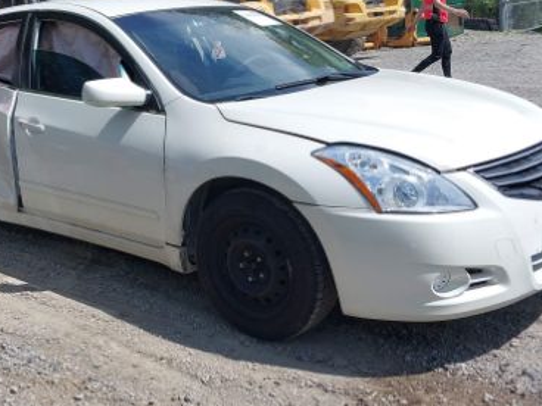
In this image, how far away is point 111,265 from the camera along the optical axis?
5186 mm

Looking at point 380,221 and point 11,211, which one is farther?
point 11,211

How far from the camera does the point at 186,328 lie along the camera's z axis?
4330mm

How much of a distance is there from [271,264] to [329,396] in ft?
2.10

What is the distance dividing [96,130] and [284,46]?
128 centimetres

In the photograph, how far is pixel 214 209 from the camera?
13.5ft

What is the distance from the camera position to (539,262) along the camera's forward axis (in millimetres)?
3911

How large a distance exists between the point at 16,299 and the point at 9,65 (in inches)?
61.0

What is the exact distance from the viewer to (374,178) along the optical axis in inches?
146

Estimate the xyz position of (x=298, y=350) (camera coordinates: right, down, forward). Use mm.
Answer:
(123, 685, 4041)

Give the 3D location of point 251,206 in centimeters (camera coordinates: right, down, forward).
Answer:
(-9, 2, 397)

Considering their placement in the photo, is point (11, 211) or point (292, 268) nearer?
point (292, 268)

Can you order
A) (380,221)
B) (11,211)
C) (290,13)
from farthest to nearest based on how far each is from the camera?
(290,13) > (11,211) > (380,221)

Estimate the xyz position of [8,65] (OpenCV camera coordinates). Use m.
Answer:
(-1.67, -0.88, 5.30)

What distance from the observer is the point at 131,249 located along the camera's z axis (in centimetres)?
464

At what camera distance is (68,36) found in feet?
16.4

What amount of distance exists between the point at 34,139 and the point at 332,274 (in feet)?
6.93

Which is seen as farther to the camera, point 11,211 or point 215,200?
point 11,211

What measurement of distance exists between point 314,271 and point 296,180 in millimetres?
409

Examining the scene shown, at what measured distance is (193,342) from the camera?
165 inches

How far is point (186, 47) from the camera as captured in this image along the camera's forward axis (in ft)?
15.5

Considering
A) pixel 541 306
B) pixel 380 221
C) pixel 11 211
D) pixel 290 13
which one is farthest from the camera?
pixel 290 13

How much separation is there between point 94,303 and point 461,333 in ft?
6.27
